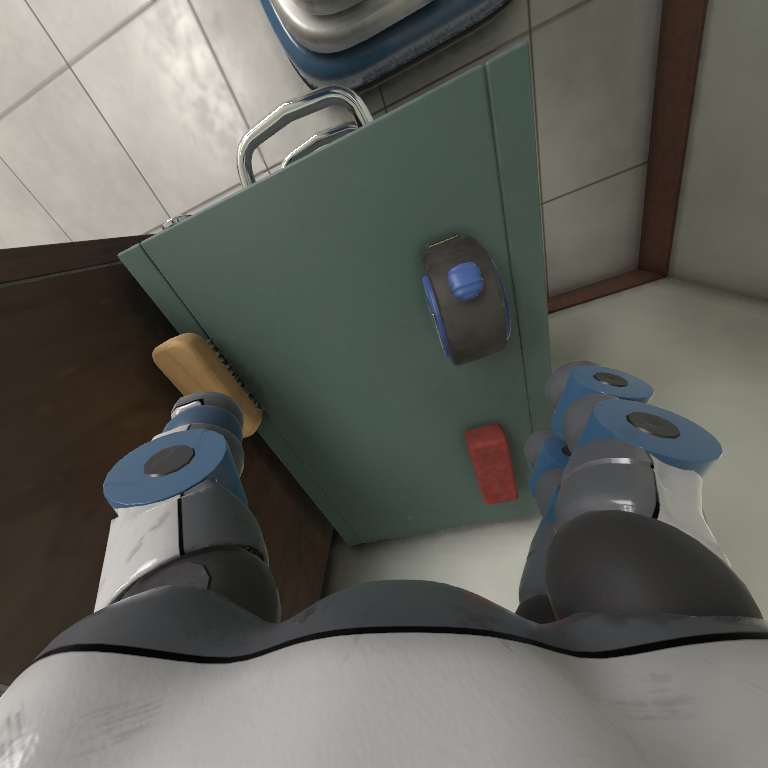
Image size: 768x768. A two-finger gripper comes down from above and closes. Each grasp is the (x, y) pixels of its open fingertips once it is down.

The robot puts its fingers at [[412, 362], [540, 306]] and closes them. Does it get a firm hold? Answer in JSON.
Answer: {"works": true}

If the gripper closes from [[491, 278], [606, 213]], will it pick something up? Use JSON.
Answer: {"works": false, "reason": "finger_hits_object"}

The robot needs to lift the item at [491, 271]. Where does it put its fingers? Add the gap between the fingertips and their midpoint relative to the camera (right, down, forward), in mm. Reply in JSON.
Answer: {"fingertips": [[413, 317], [514, 282]], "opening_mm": 61, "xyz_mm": [47, -50, 168]}

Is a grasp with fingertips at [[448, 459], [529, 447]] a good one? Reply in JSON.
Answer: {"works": true}

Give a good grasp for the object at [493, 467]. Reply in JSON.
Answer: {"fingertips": [[461, 465], [518, 453]]}

